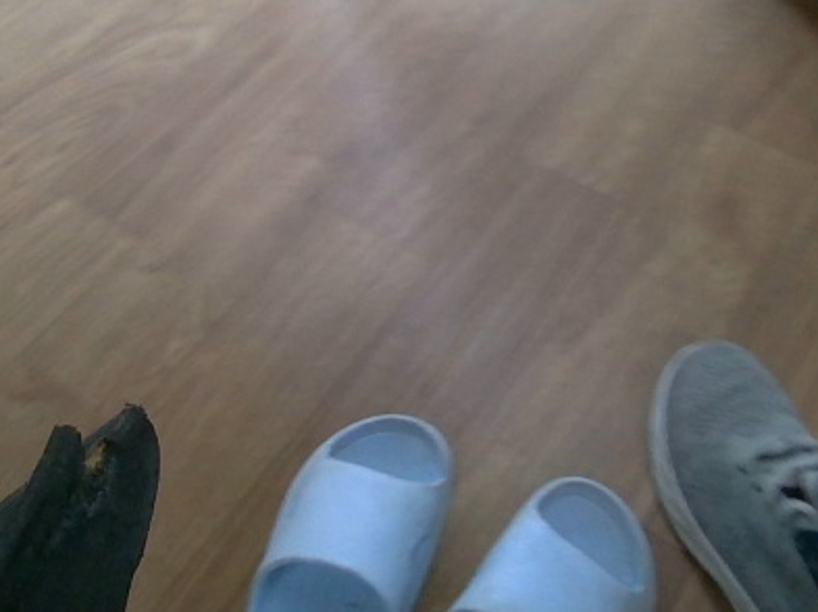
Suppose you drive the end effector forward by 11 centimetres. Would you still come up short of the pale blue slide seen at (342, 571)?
yep
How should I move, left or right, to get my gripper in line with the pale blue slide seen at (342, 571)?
left
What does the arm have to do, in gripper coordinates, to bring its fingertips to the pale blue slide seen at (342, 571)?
left 4.7 centimetres, down 30.1 centimetres, forward 22.7 centimetres
